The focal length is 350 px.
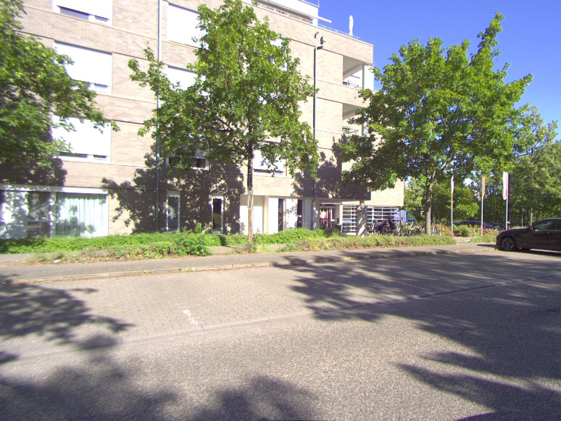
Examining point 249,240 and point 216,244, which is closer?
point 249,240

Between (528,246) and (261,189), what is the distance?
13.2 metres

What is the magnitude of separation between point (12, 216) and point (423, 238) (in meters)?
17.5

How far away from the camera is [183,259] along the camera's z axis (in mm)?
9998

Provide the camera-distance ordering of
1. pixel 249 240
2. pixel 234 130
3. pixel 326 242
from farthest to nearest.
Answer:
pixel 326 242 → pixel 249 240 → pixel 234 130

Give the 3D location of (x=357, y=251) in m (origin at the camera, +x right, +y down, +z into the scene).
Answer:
(2.76, 1.40, 12.18)

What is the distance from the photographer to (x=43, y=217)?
14.6 m

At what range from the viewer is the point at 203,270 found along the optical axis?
895cm

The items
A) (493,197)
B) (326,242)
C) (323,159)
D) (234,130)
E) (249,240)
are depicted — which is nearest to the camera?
(234,130)

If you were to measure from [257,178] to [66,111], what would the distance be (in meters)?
9.01

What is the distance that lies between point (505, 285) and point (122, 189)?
14827 mm

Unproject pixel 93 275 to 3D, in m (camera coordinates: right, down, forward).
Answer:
(-4.20, 1.42, 8.02)

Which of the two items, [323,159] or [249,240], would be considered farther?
[323,159]

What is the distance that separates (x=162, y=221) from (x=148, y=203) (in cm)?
104

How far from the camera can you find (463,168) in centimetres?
1965

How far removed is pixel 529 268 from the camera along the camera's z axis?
9453 mm

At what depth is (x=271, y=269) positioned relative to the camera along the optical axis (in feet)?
29.9

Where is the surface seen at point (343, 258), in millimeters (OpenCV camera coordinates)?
(2024, 1481, 10918)

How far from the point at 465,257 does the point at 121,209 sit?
46.5ft

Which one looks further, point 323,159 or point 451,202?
point 451,202

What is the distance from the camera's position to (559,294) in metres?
6.58

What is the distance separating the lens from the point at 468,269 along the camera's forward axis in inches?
361

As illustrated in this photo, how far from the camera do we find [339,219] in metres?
28.9
